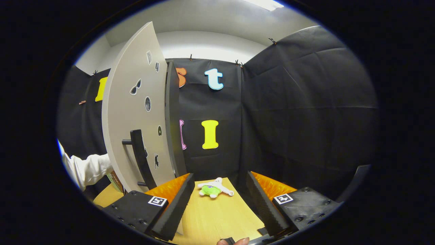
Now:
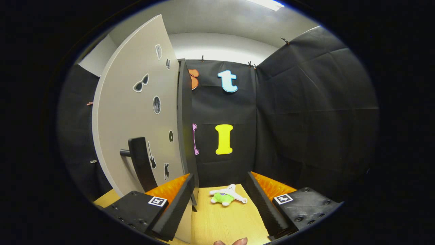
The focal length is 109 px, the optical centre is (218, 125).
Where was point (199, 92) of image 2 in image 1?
[186, 90]
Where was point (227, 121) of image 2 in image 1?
[213, 117]
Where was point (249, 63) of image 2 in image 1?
[236, 61]
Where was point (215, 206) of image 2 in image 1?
[204, 198]
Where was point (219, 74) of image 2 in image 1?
[205, 72]
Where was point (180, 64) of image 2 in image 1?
[168, 65]
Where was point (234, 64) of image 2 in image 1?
[221, 62]
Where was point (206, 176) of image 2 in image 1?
[193, 169]
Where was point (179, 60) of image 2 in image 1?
[167, 61]
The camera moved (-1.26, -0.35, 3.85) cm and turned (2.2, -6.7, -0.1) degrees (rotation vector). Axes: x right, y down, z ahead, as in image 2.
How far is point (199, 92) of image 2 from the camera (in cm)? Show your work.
In image 1: (186, 90)
Lens distortion: too large to triangulate
Estimated depth ~ 88.8 cm
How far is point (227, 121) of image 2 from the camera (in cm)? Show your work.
In image 1: (213, 117)
Lens distortion: small
With the camera's turn undone = (213, 117) rotated by (-2.2, 6.7, 0.1) degrees = (226, 121)
Disparity in x = 226 - 227 = -1 px, too small to triangulate
Estimated depth ~ 99.8 cm
